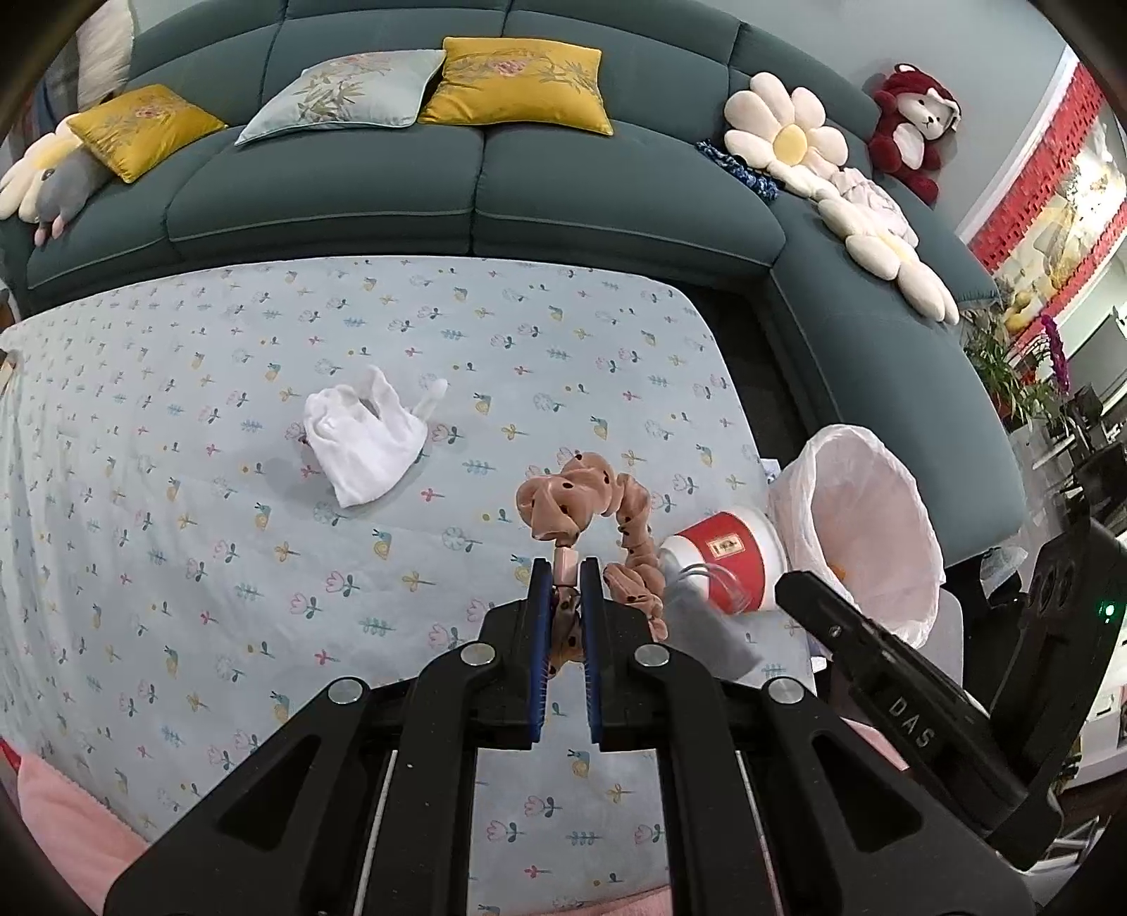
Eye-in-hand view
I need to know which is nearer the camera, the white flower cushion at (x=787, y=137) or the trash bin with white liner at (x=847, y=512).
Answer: the trash bin with white liner
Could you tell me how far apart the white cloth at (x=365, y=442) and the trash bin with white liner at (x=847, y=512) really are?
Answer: 55.7 cm
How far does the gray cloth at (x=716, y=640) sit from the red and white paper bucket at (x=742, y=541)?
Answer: 7.6 cm
